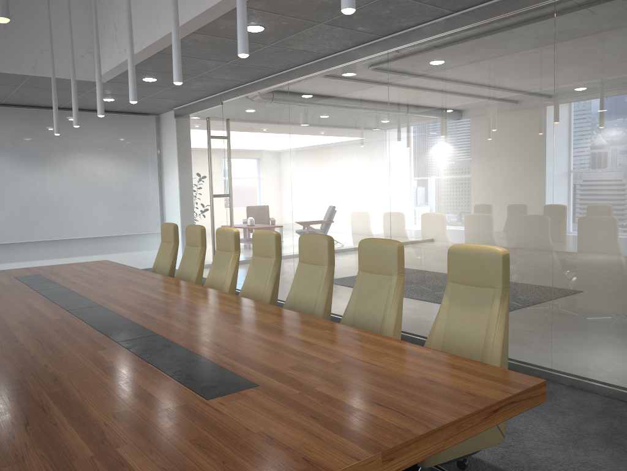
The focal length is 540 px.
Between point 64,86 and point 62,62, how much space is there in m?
0.87

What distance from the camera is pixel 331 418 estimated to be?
2108 millimetres

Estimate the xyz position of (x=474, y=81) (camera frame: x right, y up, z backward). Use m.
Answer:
(1.58, 1.52, -5.35)

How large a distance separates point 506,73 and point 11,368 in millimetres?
4609

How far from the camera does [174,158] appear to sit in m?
11.3

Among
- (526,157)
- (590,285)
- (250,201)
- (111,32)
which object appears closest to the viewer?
(590,285)

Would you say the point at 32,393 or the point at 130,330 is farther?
the point at 130,330

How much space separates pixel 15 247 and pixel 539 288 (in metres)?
9.33

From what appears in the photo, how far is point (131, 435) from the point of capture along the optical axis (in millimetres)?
2004

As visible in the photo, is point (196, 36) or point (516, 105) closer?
point (516, 105)

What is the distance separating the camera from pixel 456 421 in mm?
2069

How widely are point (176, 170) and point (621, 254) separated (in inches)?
346

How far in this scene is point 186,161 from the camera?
10723 millimetres

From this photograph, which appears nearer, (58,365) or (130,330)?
(58,365)

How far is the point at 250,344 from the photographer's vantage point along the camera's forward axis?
3.17 m

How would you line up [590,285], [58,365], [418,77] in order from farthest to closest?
[418,77]
[590,285]
[58,365]

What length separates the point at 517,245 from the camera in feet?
16.7

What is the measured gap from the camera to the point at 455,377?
252cm

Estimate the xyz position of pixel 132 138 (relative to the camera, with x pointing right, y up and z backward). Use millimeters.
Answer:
(-3758, 2003, -11278)

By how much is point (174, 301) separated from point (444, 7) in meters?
3.73

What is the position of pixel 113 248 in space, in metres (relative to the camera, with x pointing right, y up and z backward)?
(-4.18, -0.26, -11.35)

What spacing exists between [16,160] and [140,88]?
3091 millimetres

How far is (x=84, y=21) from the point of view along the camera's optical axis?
7.80 m
